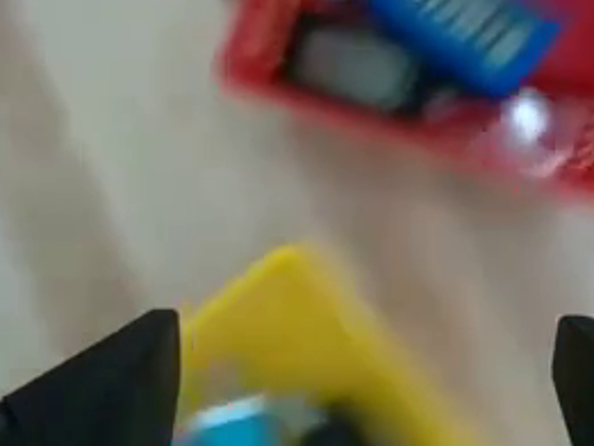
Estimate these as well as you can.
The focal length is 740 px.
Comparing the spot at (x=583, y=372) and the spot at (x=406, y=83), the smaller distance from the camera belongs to the spot at (x=583, y=372).
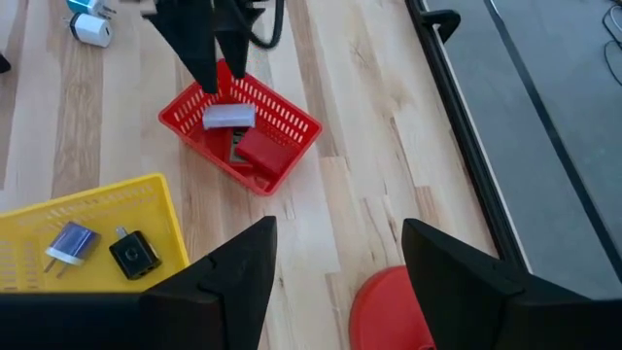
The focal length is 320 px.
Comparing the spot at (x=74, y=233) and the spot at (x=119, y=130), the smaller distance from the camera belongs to the spot at (x=74, y=233).
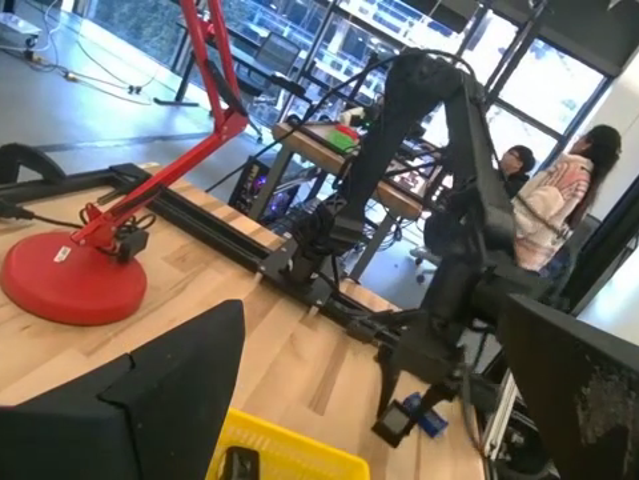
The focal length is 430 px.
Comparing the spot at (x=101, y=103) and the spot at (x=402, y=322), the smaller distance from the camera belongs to the spot at (x=402, y=322).
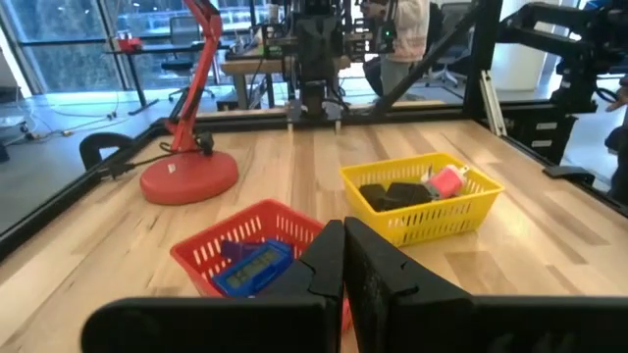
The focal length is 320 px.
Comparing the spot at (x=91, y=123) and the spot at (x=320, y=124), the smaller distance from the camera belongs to the spot at (x=320, y=124).
